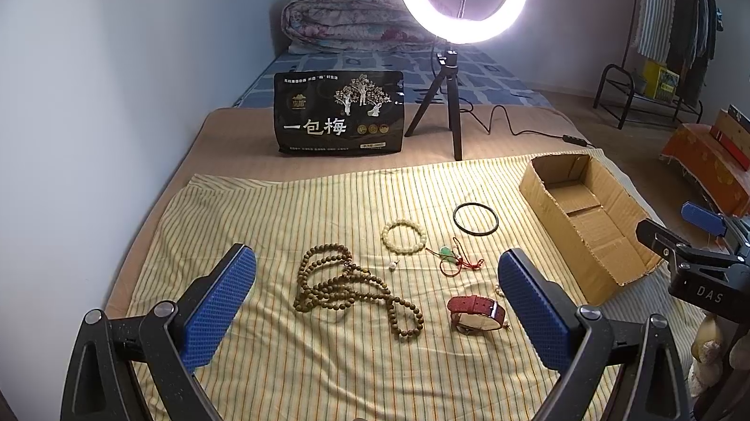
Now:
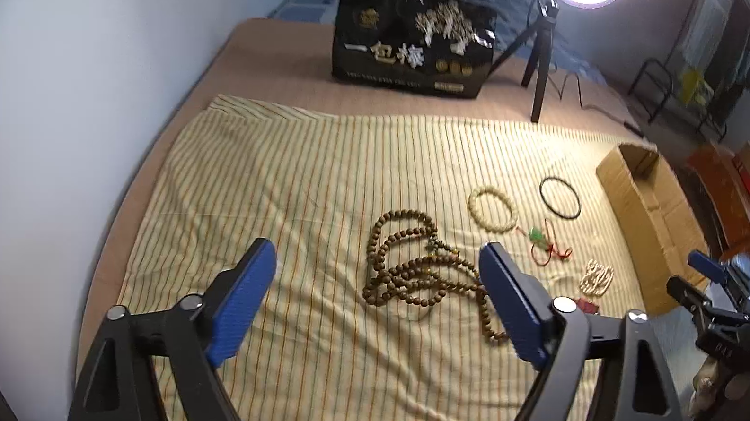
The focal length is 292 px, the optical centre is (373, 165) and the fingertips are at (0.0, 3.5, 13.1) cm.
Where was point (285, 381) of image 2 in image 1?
[238, 366]
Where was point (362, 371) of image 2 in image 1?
[293, 360]
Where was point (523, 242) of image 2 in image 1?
[432, 259]
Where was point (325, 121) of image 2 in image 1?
[272, 187]
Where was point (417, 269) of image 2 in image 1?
[335, 285]
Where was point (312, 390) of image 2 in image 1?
[256, 373]
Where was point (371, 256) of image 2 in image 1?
[299, 278]
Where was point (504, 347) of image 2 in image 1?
[414, 343]
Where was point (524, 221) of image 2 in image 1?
[433, 242]
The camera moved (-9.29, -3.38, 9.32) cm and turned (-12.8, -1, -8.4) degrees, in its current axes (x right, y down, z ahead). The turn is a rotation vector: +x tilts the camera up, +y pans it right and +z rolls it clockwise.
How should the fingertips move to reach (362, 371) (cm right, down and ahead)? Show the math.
In image 1: (293, 360)
Lens distortion: significant, but it mostly cancels in the depth
With the camera's turn undone = (293, 360) rotated by (12.8, 1, 8.4) degrees = (286, 265)
Disparity in y = 265 - 371 = -106 px
Pixels from centre = 265 - 165 = 100 px
Depth = (focal length * move down - pixels from centre * move ahead) / disparity = (292 * (-3.38) - 100 * 9.32) / (-106) = (-986.96 - 932) / (-106) = -1918.96 / (-106) = 18.1 cm
Right of the camera: about -0.9 cm
Down from the camera: about 15.7 cm
Offset = (right, down, depth) - fingertips = (-0.9, 15.7, 18.1) - (0.0, 3.5, 13.1) = (-0.9, 12.2, 5.0) cm
Would the fingertips close on that exact spot? no
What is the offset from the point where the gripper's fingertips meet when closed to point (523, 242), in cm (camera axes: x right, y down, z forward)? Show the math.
In image 1: (432, 259)
Lens distortion: too large to triangulate
Depth: about 27.6 cm
Right of the camera: about 16.1 cm
Down from the camera: about 8.3 cm
Offset = (right, down, depth) - fingertips = (16.1, 8.3, 27.6) - (0.0, 3.5, 13.1) = (16.1, 4.8, 14.5) cm
Would the fingertips close on that exact spot? no
